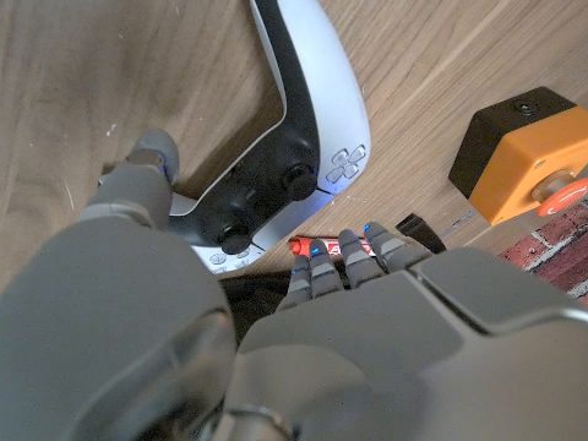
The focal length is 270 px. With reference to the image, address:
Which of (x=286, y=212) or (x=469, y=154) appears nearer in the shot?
(x=286, y=212)

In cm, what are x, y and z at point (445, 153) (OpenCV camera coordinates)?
(14.4, -5.8, 26.5)

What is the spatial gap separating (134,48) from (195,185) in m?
0.082

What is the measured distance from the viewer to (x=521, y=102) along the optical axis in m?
0.236

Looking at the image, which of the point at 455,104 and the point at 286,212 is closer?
the point at 286,212

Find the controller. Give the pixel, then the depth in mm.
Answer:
(293,152), 145 mm

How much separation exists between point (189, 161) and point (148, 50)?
0.198 ft

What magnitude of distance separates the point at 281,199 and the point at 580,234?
63.4 cm

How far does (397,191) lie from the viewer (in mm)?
282

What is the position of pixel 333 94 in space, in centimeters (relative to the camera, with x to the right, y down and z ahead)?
(1.9, -5.5, 13.3)

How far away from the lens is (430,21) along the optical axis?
0.168 m

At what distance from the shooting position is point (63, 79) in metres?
0.125

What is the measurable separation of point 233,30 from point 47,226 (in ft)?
0.528

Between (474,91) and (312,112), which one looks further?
(474,91)

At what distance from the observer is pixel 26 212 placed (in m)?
0.162

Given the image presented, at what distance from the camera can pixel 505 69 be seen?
216mm

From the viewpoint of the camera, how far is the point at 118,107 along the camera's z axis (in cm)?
14.0

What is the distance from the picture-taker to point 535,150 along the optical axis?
0.206 meters
